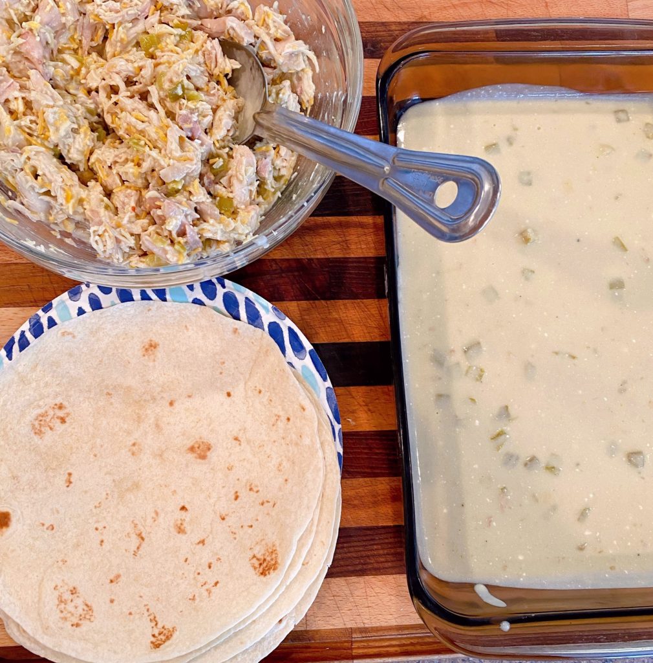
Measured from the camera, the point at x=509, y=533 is 66.8 centimetres away.
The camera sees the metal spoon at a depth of 53.3 centimetres.
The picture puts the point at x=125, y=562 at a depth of 63.1 centimetres.
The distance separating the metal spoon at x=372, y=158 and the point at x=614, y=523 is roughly 33.0 centimetres.
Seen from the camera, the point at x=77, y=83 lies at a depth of 58.9 centimetres.
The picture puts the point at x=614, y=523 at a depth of 67.5 centimetres.
